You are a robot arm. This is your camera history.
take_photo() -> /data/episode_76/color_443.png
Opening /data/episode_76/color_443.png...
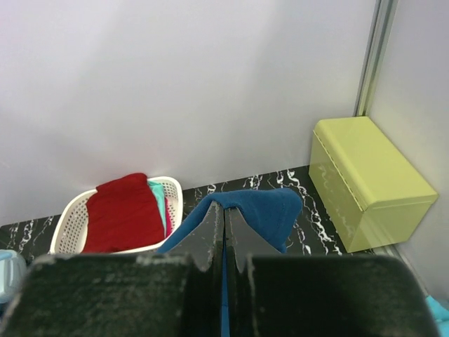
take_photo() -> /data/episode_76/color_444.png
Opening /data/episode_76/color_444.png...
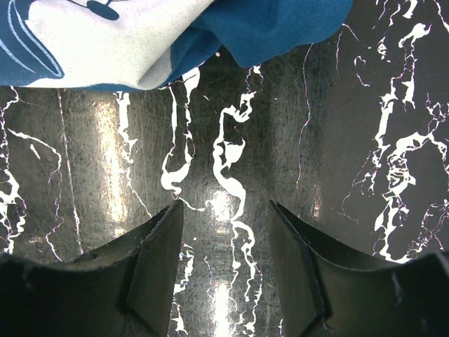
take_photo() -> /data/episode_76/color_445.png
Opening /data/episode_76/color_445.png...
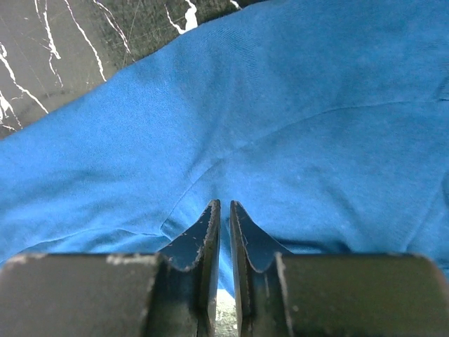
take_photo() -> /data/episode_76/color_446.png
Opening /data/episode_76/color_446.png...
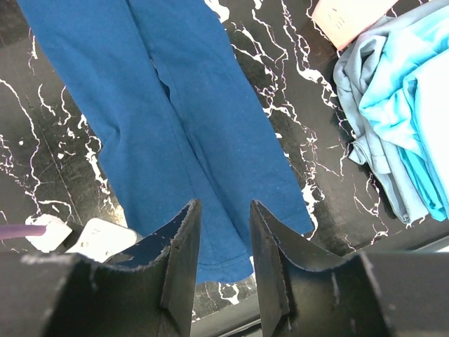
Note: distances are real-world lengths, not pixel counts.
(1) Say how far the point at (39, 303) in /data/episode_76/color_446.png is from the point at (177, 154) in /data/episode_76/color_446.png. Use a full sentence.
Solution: The direct distance between the point at (39, 303) in /data/episode_76/color_446.png and the point at (177, 154) in /data/episode_76/color_446.png works out to 293 millimeters.
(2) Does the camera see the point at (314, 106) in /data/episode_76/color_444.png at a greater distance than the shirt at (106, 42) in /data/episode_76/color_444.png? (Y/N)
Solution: Y
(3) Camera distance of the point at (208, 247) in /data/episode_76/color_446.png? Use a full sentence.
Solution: The distance between the camera and the point at (208, 247) in /data/episode_76/color_446.png comes out to 309 millimeters.
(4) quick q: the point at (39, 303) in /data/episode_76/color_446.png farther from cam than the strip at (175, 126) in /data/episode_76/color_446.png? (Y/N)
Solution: N
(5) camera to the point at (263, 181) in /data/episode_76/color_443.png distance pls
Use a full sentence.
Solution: From the look of it, the point at (263, 181) in /data/episode_76/color_443.png is 867 millimeters from the camera.
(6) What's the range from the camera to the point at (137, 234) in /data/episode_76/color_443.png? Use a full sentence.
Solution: From the lens, the point at (137, 234) in /data/episode_76/color_443.png is about 741 millimeters away.
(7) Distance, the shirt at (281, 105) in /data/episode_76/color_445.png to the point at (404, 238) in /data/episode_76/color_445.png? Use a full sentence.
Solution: The estimated distance from the point at (404, 238) in /data/episode_76/color_445.png to the shirt at (281, 105) in /data/episode_76/color_445.png is 114 millimeters.
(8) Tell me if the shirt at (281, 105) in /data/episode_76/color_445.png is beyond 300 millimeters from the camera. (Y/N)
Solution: N
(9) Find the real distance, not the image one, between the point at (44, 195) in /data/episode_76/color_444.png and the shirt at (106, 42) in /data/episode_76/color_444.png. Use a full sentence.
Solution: The actual distance between the point at (44, 195) in /data/episode_76/color_444.png and the shirt at (106, 42) in /data/episode_76/color_444.png is close to 141 millimeters.
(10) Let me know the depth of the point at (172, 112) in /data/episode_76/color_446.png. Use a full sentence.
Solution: The point at (172, 112) in /data/episode_76/color_446.png lies at roughly 320 millimeters from the camera.
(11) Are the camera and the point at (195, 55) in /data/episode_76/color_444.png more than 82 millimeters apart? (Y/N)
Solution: Y
